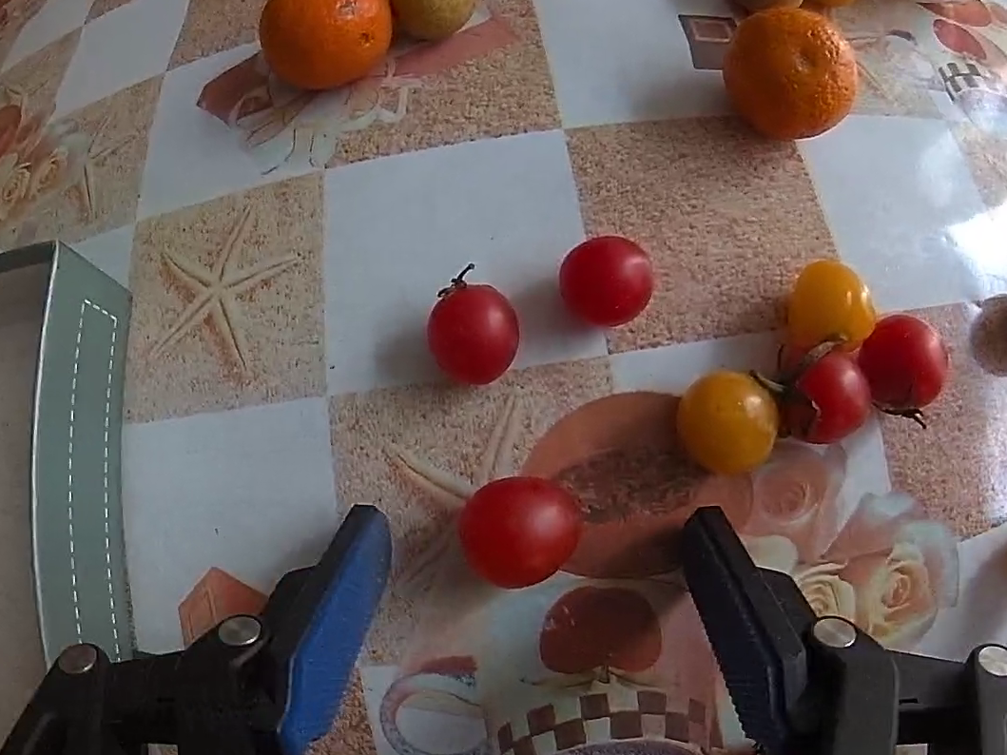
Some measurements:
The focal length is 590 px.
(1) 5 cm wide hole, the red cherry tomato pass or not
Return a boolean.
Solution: true
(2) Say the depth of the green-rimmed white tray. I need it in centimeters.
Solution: Depth: 11.2 cm.
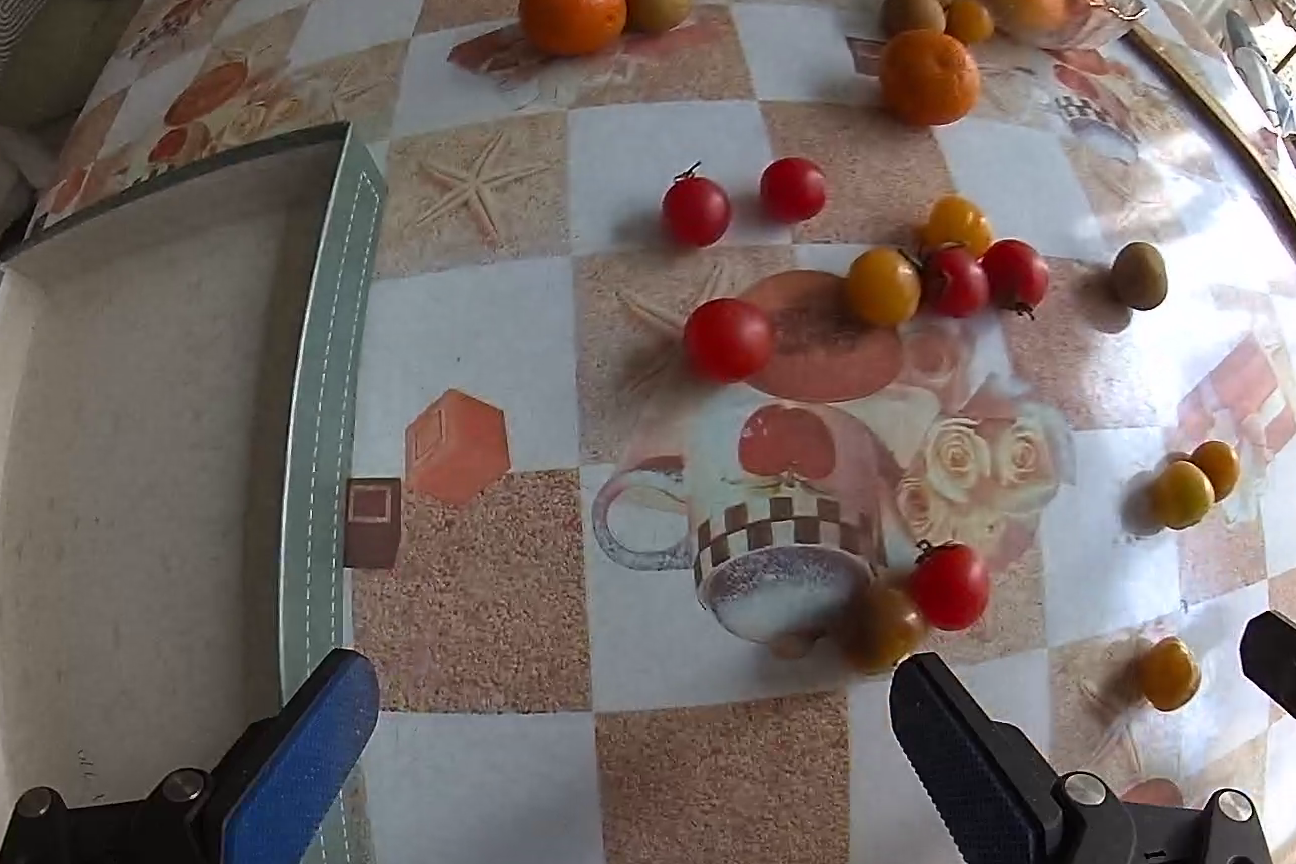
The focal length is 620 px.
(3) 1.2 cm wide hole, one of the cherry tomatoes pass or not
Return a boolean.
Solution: false
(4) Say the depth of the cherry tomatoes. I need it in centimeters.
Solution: Depth: 14.6 cm.
